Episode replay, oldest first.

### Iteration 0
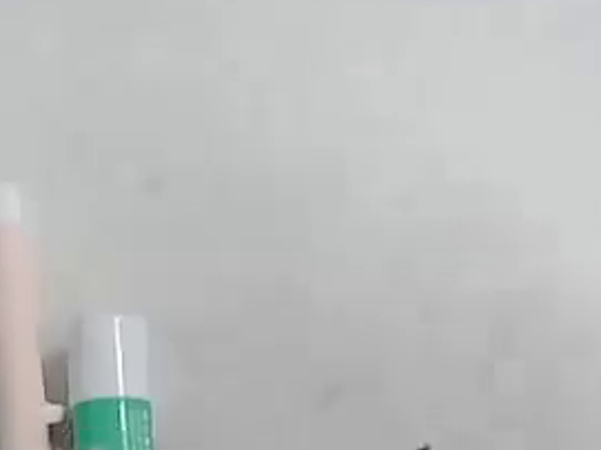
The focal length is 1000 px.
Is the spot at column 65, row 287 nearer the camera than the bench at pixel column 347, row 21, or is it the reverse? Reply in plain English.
Going with the spot at column 65, row 287.
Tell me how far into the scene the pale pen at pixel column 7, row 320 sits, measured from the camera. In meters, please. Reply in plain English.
The depth is 0.243 meters.

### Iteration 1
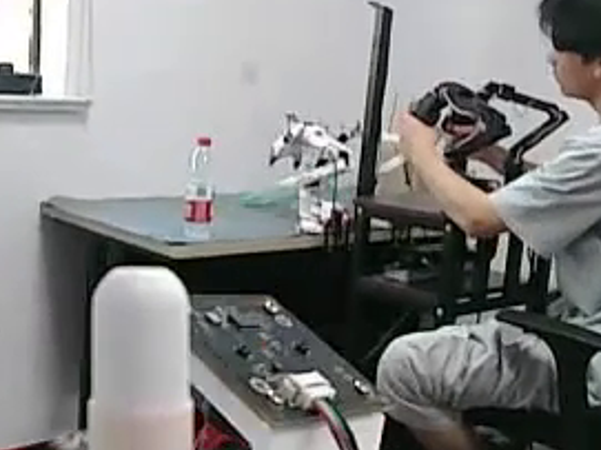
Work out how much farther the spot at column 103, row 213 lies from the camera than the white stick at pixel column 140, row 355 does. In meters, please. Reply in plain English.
Close to 2.220 meters.
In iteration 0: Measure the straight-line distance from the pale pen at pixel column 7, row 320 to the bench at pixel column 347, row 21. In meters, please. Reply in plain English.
It comes to 0.131 meters.

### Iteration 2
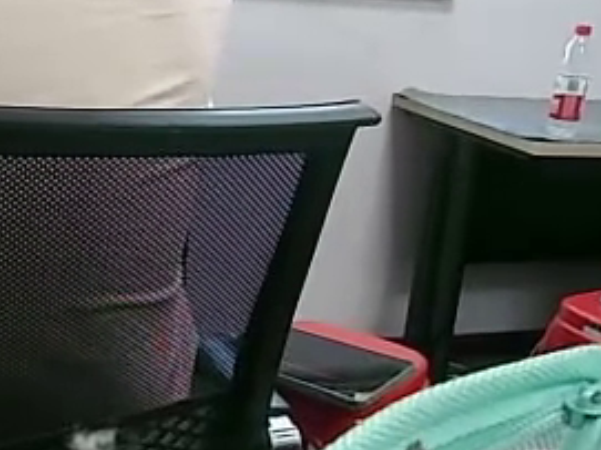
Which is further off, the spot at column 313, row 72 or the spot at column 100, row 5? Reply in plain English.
I think the spot at column 313, row 72.
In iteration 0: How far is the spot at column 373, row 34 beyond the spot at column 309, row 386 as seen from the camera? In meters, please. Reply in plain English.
0.046 meters, approximately.

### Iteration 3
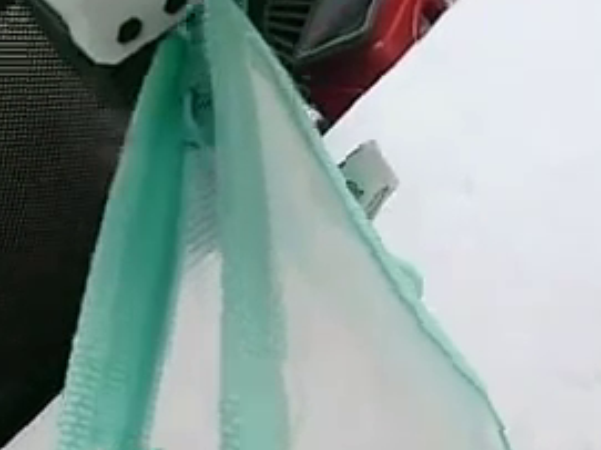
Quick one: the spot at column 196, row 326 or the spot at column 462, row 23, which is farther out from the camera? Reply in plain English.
I think the spot at column 462, row 23.
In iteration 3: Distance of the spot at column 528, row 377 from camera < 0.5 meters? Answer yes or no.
yes
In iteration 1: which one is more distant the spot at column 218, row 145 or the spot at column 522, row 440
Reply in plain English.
I think the spot at column 218, row 145.
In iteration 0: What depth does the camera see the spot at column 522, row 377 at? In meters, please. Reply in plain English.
0.260 meters from the camera.
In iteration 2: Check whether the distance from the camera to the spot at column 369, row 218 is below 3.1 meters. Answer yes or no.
yes
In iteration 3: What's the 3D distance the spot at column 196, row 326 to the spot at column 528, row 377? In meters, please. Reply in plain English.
Around 0.125 meters.
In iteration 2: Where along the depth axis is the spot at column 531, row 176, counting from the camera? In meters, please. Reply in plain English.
2.150 meters.
